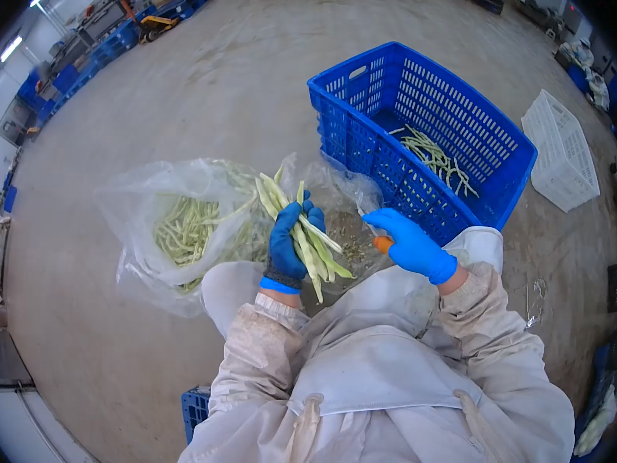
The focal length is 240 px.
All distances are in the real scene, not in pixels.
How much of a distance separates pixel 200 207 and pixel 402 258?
24.40 inches

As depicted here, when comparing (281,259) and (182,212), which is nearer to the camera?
(281,259)

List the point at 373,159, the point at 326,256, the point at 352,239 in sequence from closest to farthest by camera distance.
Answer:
the point at 326,256
the point at 373,159
the point at 352,239

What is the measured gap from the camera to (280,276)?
368 mm

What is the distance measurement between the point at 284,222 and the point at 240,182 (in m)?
0.431

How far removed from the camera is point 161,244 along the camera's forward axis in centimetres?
72.3

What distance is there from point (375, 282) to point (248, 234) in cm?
37.6

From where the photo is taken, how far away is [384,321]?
1.489ft

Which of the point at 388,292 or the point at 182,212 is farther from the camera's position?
the point at 182,212

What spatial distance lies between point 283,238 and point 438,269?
0.783 ft

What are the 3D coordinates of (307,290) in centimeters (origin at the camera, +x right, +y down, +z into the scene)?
(-0.1, 21.4, 85.1)

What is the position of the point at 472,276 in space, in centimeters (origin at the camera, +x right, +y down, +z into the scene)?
(24.3, 6.3, 28.7)

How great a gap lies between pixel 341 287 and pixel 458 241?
0.443 m

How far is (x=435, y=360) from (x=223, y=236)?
53.4 cm

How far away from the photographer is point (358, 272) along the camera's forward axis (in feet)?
2.623

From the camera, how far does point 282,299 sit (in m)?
0.358

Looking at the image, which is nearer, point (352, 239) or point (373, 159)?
point (373, 159)

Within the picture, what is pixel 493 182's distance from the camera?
0.801m

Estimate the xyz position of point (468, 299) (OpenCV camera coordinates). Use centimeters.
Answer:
(21.9, 8.9, 26.0)

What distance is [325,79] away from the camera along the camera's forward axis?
25.85 inches

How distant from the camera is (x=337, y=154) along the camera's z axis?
90.3 cm

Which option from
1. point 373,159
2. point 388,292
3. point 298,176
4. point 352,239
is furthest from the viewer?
point 352,239

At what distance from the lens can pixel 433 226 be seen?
2.152 ft
